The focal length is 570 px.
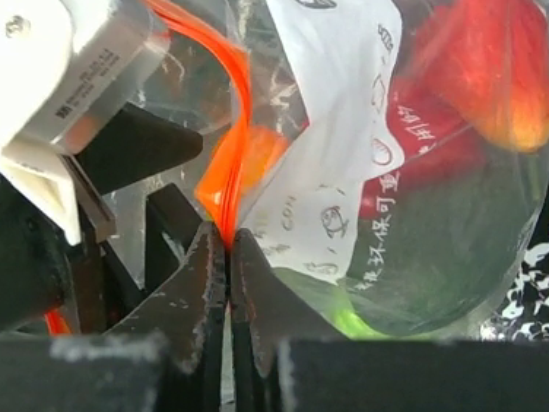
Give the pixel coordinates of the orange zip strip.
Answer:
(238, 82)

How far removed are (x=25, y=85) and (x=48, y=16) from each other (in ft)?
0.049

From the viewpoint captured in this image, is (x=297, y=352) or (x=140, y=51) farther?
(x=140, y=51)

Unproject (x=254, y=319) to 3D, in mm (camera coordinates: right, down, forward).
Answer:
(-3, 17, 88)

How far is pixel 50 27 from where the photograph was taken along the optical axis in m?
0.112

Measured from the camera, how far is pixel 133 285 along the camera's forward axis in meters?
0.196

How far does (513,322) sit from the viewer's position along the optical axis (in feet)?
1.129

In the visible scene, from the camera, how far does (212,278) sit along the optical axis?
0.350ft

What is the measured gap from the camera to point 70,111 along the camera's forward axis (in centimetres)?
12.6

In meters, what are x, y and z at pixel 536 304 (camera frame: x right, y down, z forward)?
(0.149, 0.056, 0.340)

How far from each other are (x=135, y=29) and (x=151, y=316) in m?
0.065

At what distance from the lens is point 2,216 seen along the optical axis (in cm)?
16.7

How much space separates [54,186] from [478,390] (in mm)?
122

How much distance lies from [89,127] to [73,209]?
22mm

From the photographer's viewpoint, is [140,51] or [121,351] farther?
[140,51]

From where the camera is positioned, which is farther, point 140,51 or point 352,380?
point 140,51

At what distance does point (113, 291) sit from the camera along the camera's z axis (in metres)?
0.191

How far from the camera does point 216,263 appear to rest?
11.5 centimetres
